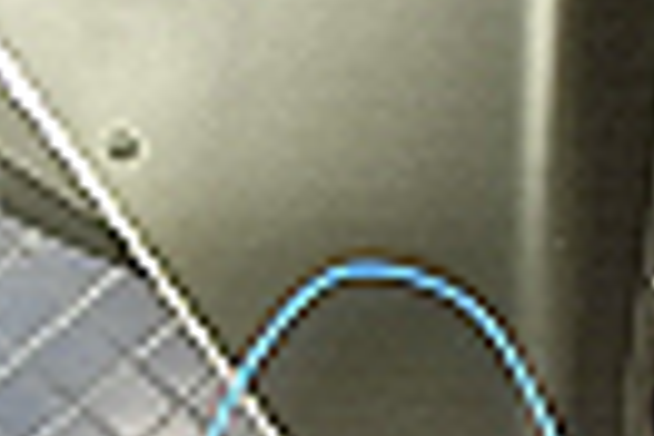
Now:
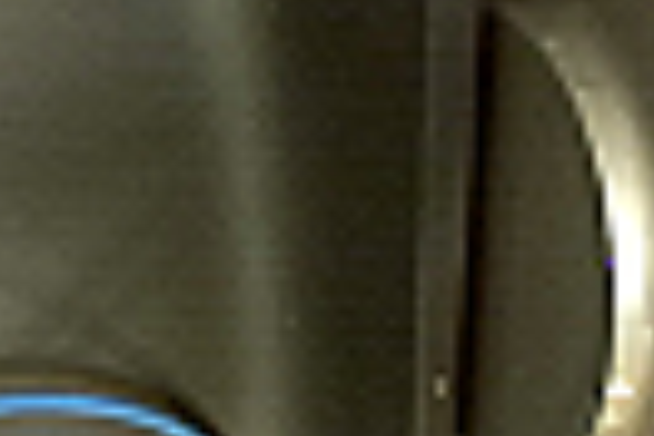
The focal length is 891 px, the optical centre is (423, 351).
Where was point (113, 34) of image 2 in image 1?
[475, 47]
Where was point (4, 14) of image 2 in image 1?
[420, 32]
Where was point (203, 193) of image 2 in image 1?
[512, 147]
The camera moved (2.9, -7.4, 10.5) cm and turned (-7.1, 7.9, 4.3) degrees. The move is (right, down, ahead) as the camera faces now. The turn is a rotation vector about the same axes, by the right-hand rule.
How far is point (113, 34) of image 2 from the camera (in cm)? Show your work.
In image 1: (475, 47)
Lens distortion: small
Without the rotation = (475, 47) rotated by (7.1, -7.9, -4.3) degrees = (323, -82)
Shift in x = 323 - 113 = 210 px
Pixels from centre = 323 - 423 = -100 px
Depth = (focal length * move right - pixels from centre * move ahead) / shift = (891 * 2.9 - (-100) * 10.5) / 210 = (2583.9 - (-1050)) / 210 = 3633.9 / 210 = 17.3 cm
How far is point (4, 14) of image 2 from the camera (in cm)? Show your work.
In image 1: (420, 32)
Lens distortion: small
Without the rotation = (420, 32) rotated by (7.1, -7.9, -4.3) degrees = (263, -98)
Shift in x = 263 - 4 = 259 px
Pixels from centre = 263 - 423 = -160 px
Depth = (focal length * move right - pixels from centre * move ahead) / shift = (891 * 2.9 - (-160) * 10.5) / 259 = (2583.9 - (-1680)) / 259 = 4263.9 / 259 = 16.5 cm
